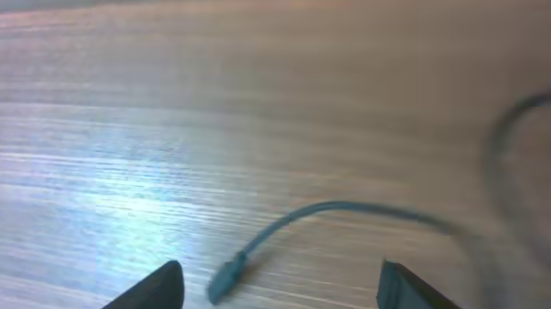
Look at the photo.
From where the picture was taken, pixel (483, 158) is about 180mm away.
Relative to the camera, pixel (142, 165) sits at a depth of 233mm.
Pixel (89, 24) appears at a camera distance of 287mm.
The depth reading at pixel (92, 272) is 220mm.
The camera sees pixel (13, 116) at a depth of 278mm.
